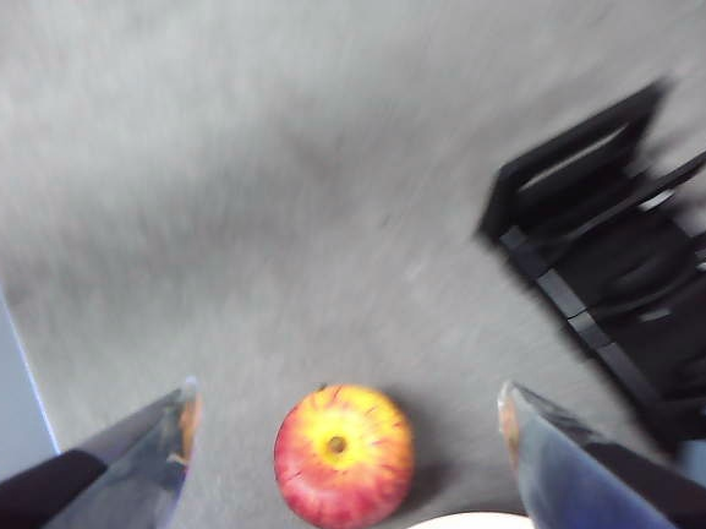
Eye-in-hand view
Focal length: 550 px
1. how much the gripper must go left-right, up-down and front-back for touching the apple?
0.4 cm left / 9.0 cm down / 9.5 cm forward
2. Tell me the sideways distance I'd have to cover to line up with the rack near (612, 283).
15.5 cm right
3. What's the forward offset of the rack from the fingertips along the tool axis?
19.3 cm
